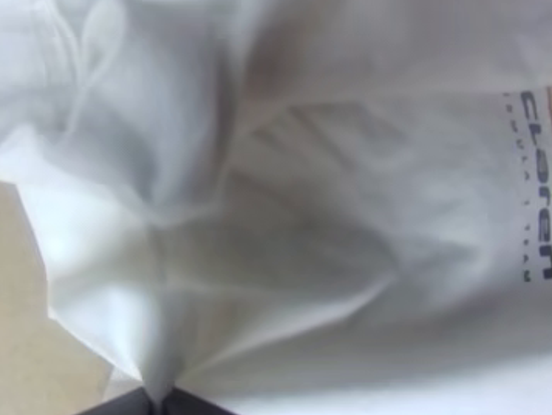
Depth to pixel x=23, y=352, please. about 125 mm
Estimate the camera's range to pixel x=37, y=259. about 129 mm
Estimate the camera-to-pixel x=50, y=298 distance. about 128 mm
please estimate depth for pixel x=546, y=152 about 175 mm
